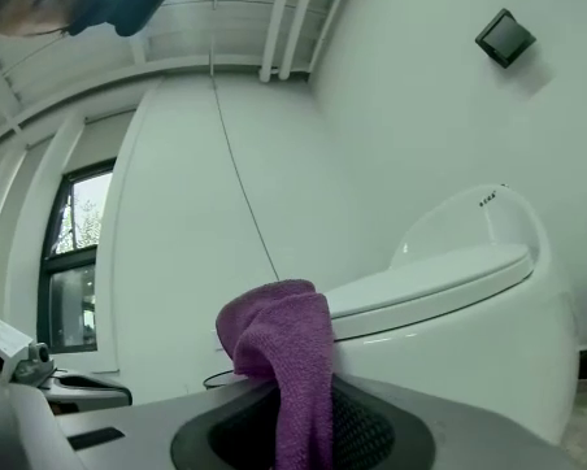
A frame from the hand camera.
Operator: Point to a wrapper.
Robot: Not in the image.
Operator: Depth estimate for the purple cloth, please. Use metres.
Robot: 0.067m.
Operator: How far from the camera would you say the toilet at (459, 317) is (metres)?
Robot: 0.093m.
